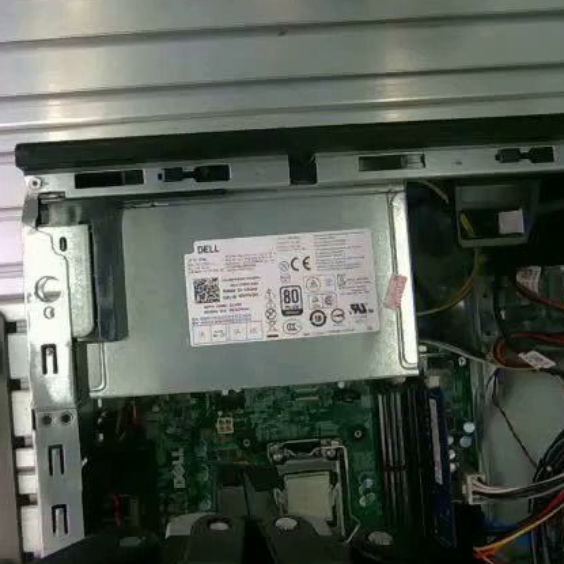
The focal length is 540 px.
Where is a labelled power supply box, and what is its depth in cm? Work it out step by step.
Pixel: (253, 296)
Opposite edges: (211, 161), (226, 387)
Span in pixels = sqrt((226 - 211)^2 + (387 - 161)^2) = 226 px
Actual span: about 9.0 cm
Distance = focal length * actual span / span in pixels = 540 * 9.0 / 226 = 21.5 cm
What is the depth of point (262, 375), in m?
0.219
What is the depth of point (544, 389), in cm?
37.7
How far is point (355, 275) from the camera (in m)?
0.221
